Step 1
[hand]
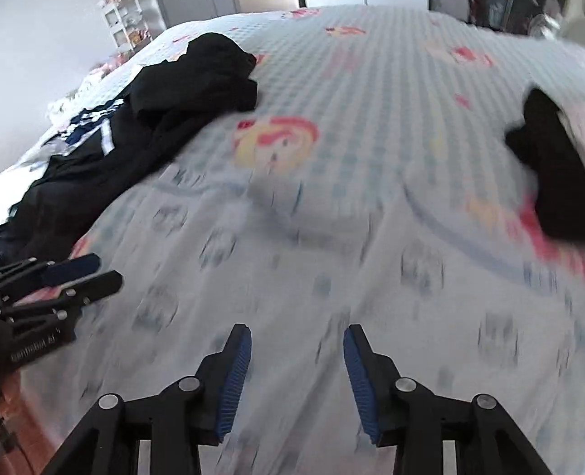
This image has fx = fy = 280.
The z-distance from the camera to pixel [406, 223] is 23.0 cm.
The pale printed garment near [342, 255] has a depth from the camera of 21.5 cm.
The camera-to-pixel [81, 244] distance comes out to 26.3 cm.
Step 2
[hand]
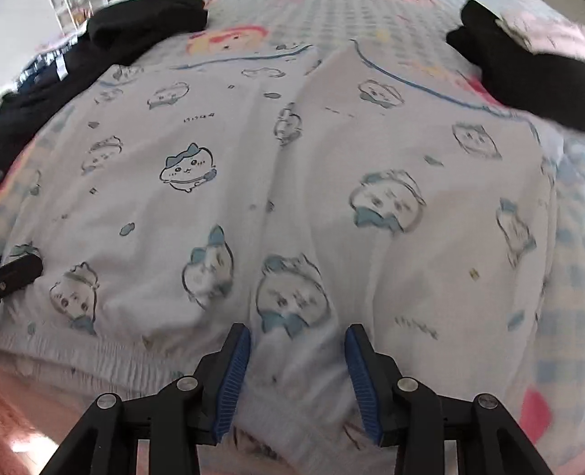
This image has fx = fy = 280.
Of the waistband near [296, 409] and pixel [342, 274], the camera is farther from pixel [342, 274].
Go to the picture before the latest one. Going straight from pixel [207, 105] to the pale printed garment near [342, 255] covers 32.3 cm.
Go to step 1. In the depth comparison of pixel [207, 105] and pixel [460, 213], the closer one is pixel [460, 213].
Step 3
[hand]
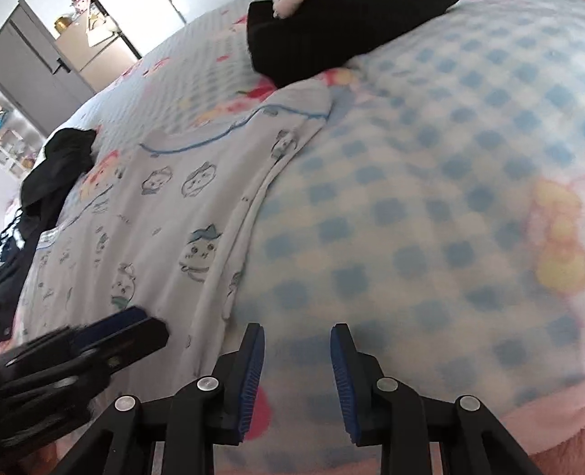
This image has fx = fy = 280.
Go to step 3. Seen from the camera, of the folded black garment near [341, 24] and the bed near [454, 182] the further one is the folded black garment.
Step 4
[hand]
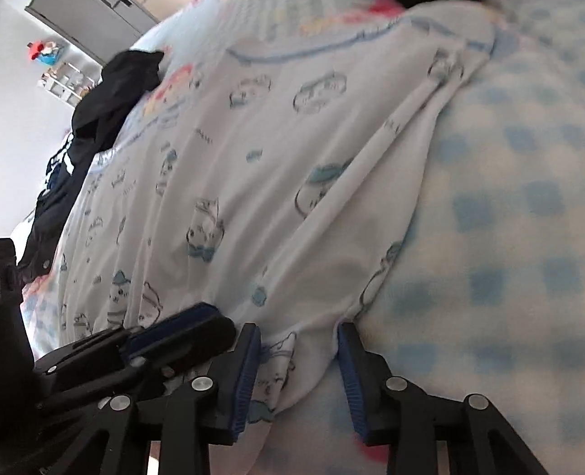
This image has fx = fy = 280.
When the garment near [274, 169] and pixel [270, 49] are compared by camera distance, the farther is pixel [270, 49].
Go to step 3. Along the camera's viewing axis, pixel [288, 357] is 12.6 cm out.
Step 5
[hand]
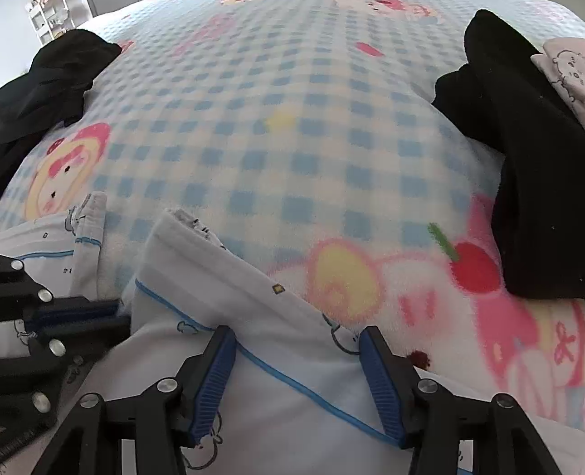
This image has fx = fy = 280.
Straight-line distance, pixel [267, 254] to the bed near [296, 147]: 7.0 cm.
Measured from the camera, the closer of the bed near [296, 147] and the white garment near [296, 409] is the white garment.
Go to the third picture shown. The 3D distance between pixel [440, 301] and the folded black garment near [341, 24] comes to 29.7 cm.
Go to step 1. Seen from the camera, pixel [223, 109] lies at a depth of 40.5 cm.
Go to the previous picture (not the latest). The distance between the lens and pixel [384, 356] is 8.7 cm.
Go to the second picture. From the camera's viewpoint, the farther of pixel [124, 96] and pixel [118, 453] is pixel [124, 96].
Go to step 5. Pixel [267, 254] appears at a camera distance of 12.3 cm.
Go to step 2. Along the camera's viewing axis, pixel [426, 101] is 19.7 cm out.
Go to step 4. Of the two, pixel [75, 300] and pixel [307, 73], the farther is pixel [75, 300].
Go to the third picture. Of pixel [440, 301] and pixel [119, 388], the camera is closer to pixel [440, 301].
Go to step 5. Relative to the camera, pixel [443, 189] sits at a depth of 14.0 cm.
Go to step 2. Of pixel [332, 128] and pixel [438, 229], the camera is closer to pixel [438, 229].
